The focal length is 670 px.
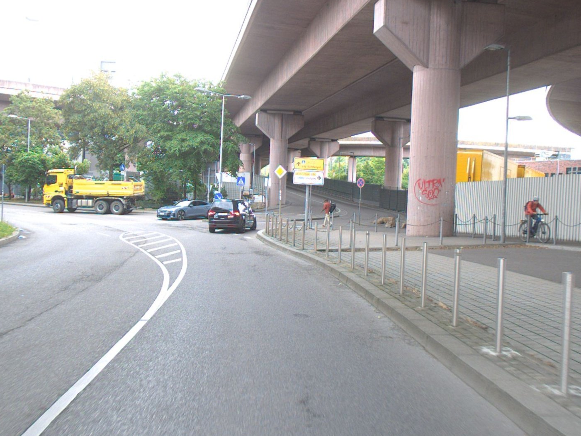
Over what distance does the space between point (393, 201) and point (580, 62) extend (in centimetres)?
3238

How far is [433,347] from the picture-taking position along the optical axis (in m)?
7.61

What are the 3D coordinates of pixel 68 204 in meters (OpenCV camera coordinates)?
(-17.91, -1.02, 53.50)

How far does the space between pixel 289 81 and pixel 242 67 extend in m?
10.8

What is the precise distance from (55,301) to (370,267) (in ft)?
28.0

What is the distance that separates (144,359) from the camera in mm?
6723

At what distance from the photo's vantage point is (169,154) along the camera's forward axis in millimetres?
62604

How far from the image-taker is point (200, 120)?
60.6 m

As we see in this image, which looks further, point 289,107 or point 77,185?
point 289,107

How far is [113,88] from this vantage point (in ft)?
206

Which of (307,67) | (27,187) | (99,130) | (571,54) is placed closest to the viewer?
(571,54)

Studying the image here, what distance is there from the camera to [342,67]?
4743 cm

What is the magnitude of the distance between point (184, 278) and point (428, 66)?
17772 mm

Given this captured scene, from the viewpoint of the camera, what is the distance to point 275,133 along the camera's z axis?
75.3 metres

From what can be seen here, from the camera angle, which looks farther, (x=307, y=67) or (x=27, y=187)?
(x=27, y=187)

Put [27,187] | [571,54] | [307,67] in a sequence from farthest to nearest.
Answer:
[27,187]
[307,67]
[571,54]

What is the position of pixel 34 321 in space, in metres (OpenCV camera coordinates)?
(-3.35, 1.29, 8.72)

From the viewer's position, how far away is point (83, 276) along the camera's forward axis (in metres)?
14.2

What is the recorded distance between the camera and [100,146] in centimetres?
6727

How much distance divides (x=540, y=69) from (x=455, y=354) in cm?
4235

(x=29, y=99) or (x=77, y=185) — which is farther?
(x=29, y=99)

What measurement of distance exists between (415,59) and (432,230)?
695 centimetres

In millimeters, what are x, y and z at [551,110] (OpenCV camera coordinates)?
(31034, -12158, 80170)
